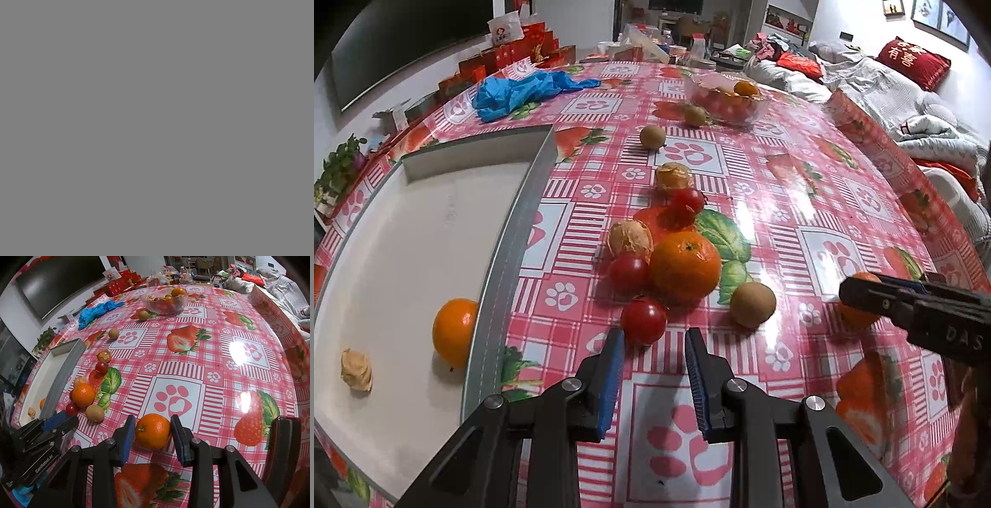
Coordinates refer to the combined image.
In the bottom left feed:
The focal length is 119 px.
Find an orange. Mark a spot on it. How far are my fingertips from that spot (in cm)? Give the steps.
Where the fingertips would meet: pixel (152, 421), depth ≈ 12.9 cm
Orange: pixel (152, 431), depth ≈ 9.8 cm
Ahead = object depth − fingertip depth = 9.8 − 12.9 = -3.1 cm
Right of the fingertips ≈ 0.0 cm
Down from the fingertips ≈ 0.0 cm
Straight-line distance = √(ahead² + right² + down²) = √((-3.1)² + 0.0² + 0.0²) = 3.1 cm
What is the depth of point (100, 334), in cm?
28.9
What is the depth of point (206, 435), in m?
0.118
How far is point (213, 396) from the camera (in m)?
0.137
